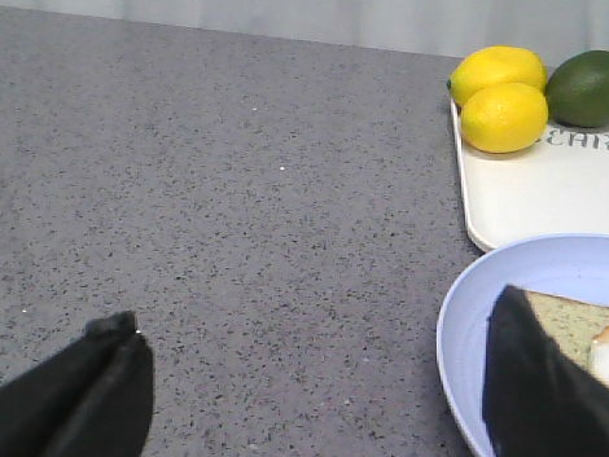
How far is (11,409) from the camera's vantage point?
77 mm

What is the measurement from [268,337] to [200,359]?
3.9 centimetres

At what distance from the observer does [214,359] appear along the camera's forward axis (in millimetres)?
339

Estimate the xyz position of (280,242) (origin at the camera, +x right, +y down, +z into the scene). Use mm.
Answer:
(-16, 9, 421)

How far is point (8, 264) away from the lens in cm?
39.2

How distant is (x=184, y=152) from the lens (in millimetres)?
508

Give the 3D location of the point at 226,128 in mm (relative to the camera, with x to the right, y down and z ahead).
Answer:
(-66, -85, 542)

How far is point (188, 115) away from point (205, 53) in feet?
0.47

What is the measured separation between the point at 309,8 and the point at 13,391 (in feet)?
2.22

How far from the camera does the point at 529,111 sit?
1.637 ft

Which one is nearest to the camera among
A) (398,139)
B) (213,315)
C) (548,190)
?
(213,315)

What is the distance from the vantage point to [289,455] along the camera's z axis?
0.967ft

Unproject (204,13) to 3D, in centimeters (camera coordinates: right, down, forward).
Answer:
(-11.2, -24.0, 71.6)

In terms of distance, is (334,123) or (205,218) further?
(334,123)

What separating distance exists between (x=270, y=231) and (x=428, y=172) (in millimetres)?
147

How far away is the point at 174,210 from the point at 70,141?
0.13 meters

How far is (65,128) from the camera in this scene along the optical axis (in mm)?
529

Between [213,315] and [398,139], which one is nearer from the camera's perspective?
[213,315]

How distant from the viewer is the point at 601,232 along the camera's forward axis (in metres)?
0.45

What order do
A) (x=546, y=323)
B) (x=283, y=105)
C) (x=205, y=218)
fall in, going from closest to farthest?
(x=546, y=323)
(x=205, y=218)
(x=283, y=105)

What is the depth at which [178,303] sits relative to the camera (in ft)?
1.22

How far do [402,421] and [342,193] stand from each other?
0.658ft

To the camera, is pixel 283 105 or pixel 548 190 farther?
pixel 283 105
